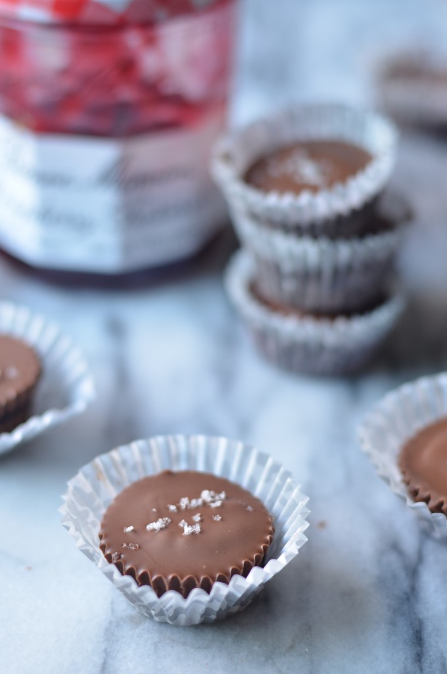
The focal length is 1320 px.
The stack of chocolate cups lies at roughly 28.6 cm from the camera.
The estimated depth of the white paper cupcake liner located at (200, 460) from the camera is 25.9 cm.
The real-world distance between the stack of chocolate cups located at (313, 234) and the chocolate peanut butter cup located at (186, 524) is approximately 7.8 cm.
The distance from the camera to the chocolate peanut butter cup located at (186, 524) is 23.8 cm.
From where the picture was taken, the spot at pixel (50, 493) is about 26.5 cm away.
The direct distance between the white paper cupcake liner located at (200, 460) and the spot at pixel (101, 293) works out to 7.9 cm.
